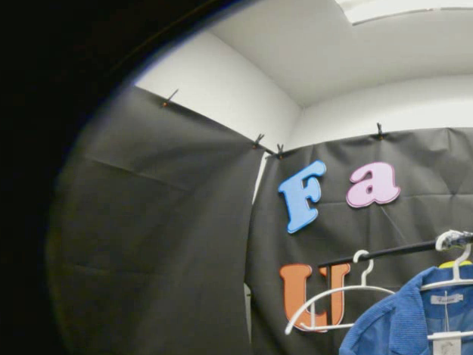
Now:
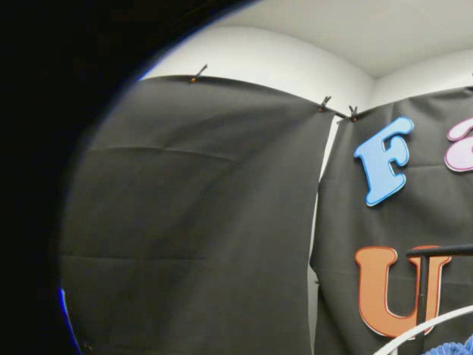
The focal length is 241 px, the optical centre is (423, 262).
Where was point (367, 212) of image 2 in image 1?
[288, 237]
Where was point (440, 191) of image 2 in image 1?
[342, 222]
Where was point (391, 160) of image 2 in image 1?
[307, 197]
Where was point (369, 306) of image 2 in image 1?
[293, 311]
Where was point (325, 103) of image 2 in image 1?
[258, 140]
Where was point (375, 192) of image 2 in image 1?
[294, 222]
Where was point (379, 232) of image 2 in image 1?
[297, 253]
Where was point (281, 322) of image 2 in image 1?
[226, 325]
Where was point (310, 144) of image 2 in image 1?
[245, 177]
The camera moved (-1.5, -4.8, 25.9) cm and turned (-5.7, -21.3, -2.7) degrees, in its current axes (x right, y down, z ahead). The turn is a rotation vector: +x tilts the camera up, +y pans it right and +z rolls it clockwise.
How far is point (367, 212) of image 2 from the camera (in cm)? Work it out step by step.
Same point in image 1: (288, 237)
Lens distortion: too large to triangulate
Depth by eye: about 71.0 cm
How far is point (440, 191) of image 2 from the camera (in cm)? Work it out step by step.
Same point in image 1: (342, 222)
Lens distortion: too large to triangulate
Depth by eye: about 62.0 cm
